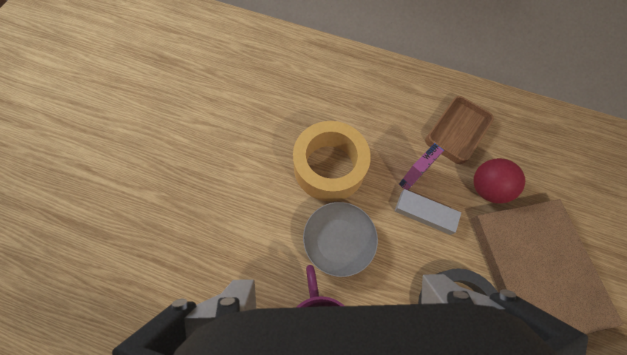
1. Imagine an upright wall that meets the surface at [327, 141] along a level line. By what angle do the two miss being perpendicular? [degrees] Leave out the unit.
90
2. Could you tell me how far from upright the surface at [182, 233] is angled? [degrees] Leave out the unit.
90
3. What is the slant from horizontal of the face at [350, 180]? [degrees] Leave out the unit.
0
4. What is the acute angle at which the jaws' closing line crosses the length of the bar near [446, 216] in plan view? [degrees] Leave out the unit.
25
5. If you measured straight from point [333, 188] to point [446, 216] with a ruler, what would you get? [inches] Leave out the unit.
7
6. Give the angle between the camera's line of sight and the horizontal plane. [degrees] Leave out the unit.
68
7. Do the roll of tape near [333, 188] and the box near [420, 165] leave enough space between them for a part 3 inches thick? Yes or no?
No
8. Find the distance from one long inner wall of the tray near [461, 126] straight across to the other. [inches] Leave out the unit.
3
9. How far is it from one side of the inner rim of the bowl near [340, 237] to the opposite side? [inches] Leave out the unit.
4
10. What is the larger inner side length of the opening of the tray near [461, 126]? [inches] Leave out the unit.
4
